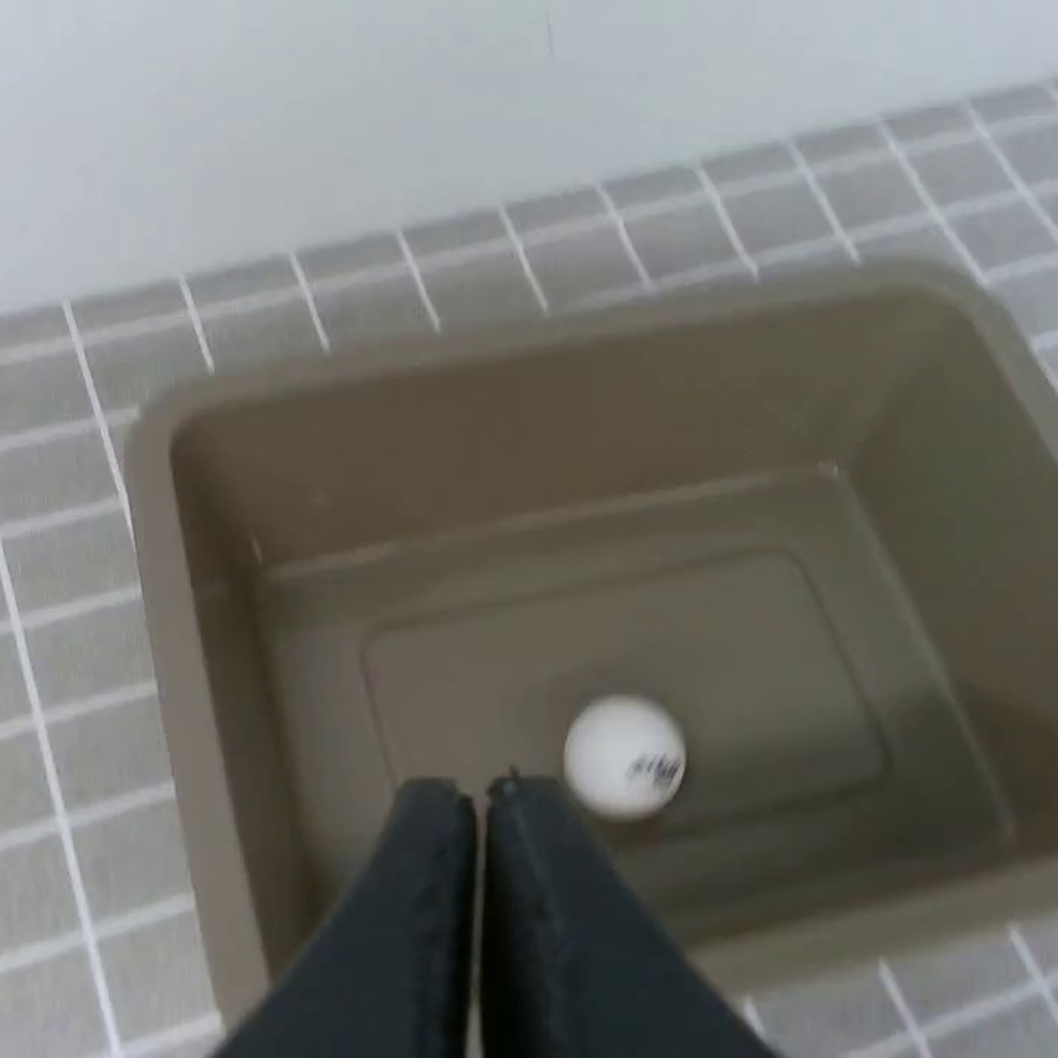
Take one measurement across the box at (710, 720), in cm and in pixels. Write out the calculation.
Actual span ~ 21.9 cm
Edges: (641, 302), (755, 990)
Span in the image = sqrt((755 - 641)**2 + (990 - 302)**2) = 697 px
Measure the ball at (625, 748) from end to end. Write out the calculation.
Actual span ~ 4.3 cm
Edges: (625, 695), (625, 822)
Span in the image = 822 - 695 = 127 px
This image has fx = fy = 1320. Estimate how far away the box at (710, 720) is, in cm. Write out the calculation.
Depth = focal length * actual span / span in the image = 1320 * 21.9 / 697 = 41.5 cm
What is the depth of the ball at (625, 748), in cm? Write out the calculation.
Depth = focal length * actual span / span in the image = 1320 * 4.3 / 127 = 44.7 cm
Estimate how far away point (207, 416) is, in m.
0.409
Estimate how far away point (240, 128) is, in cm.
49.5
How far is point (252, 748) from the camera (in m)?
0.402
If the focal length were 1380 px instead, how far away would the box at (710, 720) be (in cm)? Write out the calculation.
Depth = focal length * actual span / span in the image = 1380 * 21.9 / 697 = 43.4 cm
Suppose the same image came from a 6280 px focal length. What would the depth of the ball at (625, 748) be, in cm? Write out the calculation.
Depth = focal length * actual span / span in the image = 6280 * 4.3 / 127 = 212.6 cm
